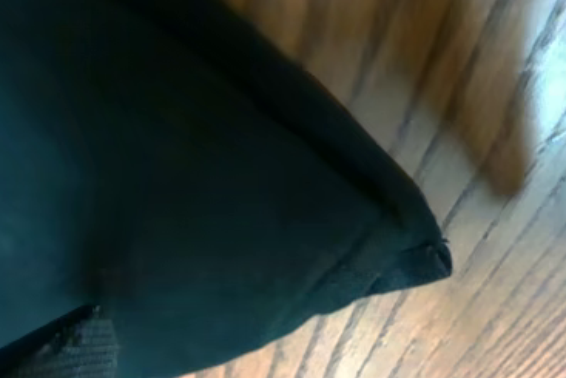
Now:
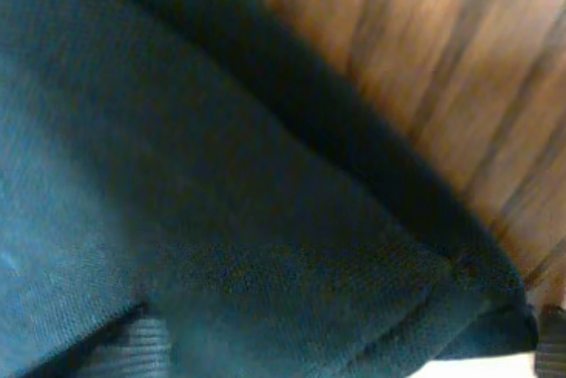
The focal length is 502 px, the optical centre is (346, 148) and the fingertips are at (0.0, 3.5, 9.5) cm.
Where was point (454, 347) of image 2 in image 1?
[382, 281]
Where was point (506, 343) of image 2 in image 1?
[425, 274]
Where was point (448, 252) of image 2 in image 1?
[378, 195]
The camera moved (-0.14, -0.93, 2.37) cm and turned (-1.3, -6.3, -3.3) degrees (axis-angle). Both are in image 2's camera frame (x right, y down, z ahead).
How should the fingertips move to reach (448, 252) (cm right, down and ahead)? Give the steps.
In image 1: (378, 195)
Lens distortion: small
With the camera's turn undone = (378, 195) rotated by (1.3, 6.3, 3.3) degrees = (431, 187)
Shift in y = 187 − 252 = -65 px
Pixels from centre = 187 − 148 = 39 px
Depth = (focal length × move down − pixels from centre × move ahead) / shift = (502 × (-0.93) − 39 × 2.37) / (-65) = (-466.86 − 92.43) / (-65) = -559.29 / (-65) = 8.6 cm
Right of the camera = (x − centre x) × depth / focal length = (448 − 346) × 8.6 / 502 = 1.7 cm
Down from the camera = (y − centre y) × depth / focal length = (252 − 148) × 8.6 / 502 = 1.8 cm
Offset = (right, down, depth) − fingertips = (1.7, 1.8, 8.6) − (0.0, 3.5, 9.5) = (1.7, -1.7, -0.9) cm
If I closed now, would that point be between the fingertips? no
